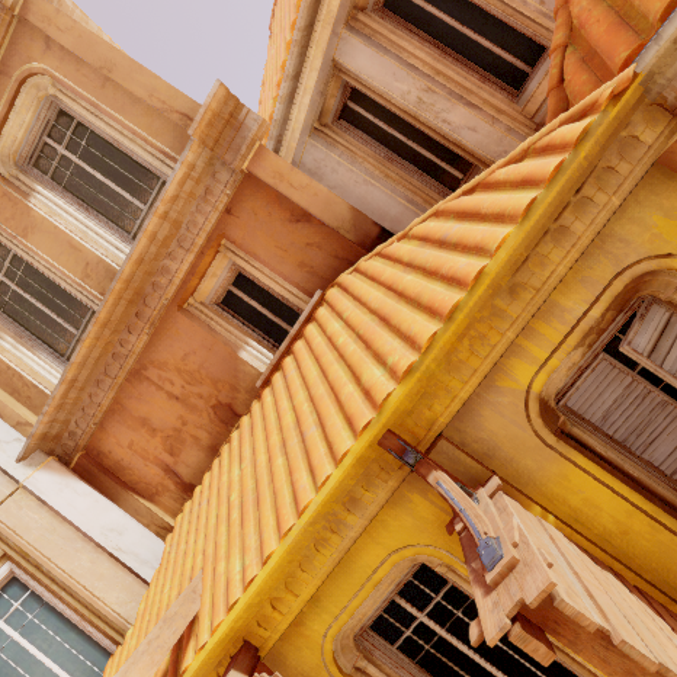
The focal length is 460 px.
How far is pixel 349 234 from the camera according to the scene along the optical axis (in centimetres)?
606

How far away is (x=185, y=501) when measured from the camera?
667cm

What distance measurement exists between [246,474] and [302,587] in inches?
57.5

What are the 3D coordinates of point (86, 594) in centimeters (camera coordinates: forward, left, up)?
(573, 338, -344)

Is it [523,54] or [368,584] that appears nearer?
[368,584]

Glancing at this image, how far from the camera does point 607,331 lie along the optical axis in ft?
13.3

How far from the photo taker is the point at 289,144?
839 centimetres

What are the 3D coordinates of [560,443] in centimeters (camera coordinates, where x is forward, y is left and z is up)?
(388, -181, -88)

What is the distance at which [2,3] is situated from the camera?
20.9ft

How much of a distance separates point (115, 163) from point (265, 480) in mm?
5336

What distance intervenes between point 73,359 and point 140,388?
986 mm

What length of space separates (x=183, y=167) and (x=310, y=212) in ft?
5.43

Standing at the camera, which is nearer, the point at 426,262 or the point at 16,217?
the point at 426,262

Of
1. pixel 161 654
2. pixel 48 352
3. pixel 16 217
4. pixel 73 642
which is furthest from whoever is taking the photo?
pixel 48 352

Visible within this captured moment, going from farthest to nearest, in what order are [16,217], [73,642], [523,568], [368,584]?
[16,217] → [73,642] → [368,584] → [523,568]

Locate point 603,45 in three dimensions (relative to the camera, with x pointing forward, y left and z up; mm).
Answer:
(3443, -1760, 1935)

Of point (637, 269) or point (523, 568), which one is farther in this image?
point (637, 269)

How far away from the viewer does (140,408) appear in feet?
22.0

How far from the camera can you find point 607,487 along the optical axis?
381 centimetres

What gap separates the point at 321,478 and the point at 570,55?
11.9 feet

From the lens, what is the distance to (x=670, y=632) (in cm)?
296

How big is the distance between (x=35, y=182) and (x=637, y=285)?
25.4 feet

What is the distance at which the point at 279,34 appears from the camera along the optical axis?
28.1 feet
